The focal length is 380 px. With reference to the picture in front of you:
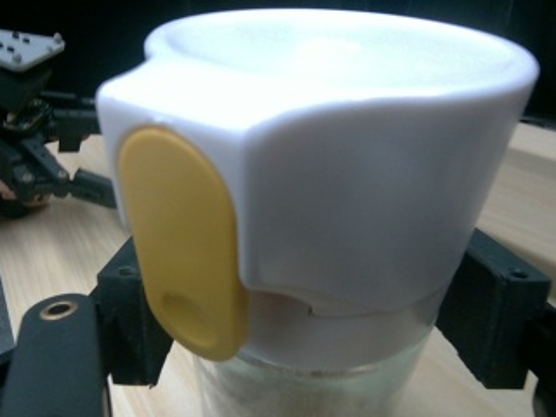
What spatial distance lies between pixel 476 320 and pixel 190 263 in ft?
0.192

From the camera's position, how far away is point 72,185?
0.943ft

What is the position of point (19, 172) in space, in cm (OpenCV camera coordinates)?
(-18.7, -2.6, 26.6)

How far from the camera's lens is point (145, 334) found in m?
0.072

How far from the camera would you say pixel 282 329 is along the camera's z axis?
0.063 m

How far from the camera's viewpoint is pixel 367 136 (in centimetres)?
4.3

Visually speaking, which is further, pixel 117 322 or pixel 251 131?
pixel 117 322

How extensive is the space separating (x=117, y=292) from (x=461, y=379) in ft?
0.662

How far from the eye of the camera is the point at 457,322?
0.268ft

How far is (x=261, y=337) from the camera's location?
64mm

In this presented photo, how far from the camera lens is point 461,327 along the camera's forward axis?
8.1 cm

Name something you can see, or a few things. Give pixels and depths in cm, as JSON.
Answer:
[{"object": "white lid", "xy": [334, 157], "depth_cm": 4.4}]

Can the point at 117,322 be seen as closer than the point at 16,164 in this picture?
Yes

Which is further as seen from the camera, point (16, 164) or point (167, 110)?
point (16, 164)

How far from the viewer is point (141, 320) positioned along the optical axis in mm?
71

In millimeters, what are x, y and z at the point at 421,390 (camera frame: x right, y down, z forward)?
(75, 95, 200)

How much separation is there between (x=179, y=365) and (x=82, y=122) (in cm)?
24.0

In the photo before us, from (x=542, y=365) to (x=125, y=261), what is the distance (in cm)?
8.1
